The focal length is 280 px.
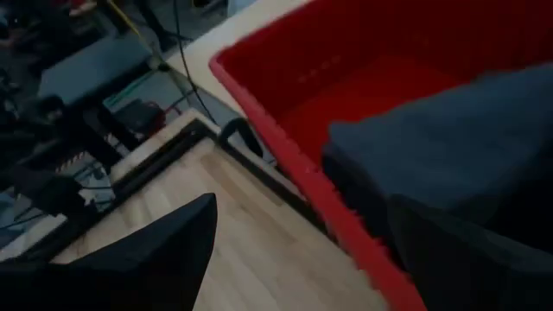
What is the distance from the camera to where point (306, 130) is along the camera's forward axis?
0.596 metres

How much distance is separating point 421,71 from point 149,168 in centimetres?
69.1

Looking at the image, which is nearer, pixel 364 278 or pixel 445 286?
pixel 445 286

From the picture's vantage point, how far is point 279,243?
1.641ft

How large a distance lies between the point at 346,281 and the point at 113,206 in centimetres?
59.2

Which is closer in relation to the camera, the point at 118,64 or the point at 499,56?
the point at 499,56

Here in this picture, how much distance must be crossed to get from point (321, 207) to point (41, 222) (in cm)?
83.7

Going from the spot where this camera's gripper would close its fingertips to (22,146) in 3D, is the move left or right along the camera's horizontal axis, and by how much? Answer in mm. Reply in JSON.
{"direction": "left", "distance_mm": 376}

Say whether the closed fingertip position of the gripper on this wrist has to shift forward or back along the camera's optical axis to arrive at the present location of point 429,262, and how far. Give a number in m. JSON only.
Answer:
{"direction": "back", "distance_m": 0.025}

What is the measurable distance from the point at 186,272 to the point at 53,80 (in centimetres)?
133.8

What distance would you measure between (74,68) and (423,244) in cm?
136.1

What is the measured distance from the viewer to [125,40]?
1.115 m

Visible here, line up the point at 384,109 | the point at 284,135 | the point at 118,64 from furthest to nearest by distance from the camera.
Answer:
the point at 118,64 > the point at 384,109 > the point at 284,135

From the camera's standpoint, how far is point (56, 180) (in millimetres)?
612

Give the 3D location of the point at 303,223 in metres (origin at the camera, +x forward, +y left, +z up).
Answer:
(0.510, -0.044, -0.119)

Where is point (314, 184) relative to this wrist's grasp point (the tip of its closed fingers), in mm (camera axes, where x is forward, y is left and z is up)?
(150, -21, -6)

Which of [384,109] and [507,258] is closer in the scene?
[507,258]

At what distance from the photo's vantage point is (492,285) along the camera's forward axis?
0.062 metres

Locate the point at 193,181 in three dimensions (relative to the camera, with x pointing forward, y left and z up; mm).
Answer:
(676, 206, -59)

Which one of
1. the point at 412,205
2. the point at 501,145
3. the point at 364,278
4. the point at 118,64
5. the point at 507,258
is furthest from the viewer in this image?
the point at 118,64

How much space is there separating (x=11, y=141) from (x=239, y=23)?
929mm

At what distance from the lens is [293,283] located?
0.448 m

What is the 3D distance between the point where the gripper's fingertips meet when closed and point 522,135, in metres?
0.240

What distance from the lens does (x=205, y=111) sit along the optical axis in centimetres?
84.0

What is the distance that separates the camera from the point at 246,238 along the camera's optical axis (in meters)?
0.528

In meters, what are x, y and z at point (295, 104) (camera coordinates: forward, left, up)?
(0.646, -0.038, 0.119)

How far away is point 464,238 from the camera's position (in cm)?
7.1
